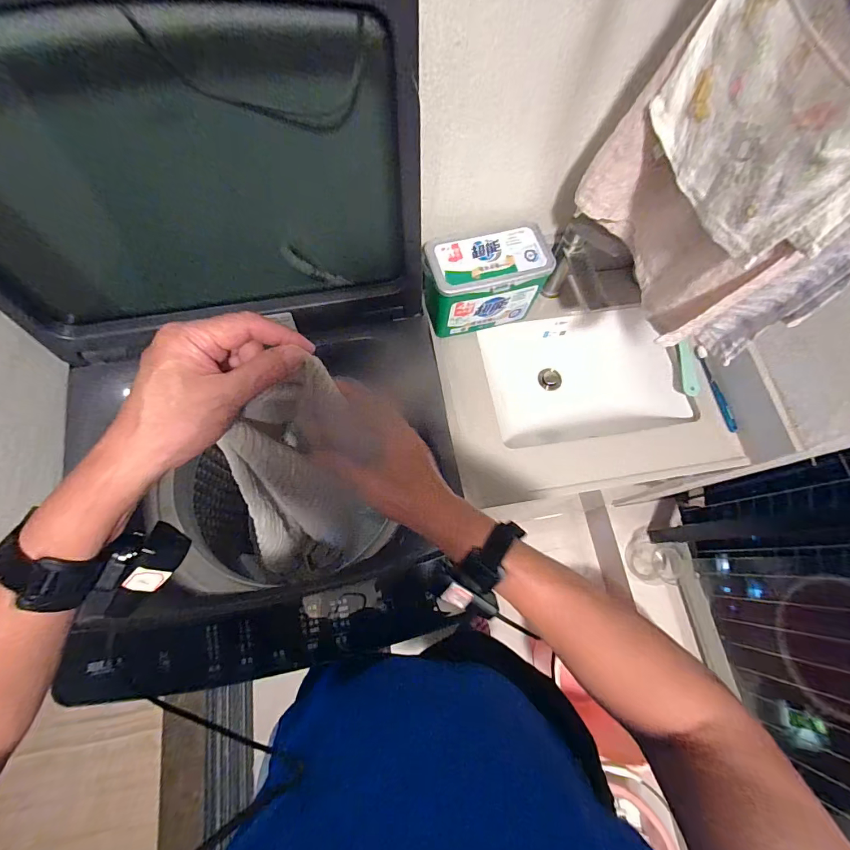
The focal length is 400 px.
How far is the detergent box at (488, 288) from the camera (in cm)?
78.8
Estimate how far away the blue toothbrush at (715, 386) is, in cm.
83.6
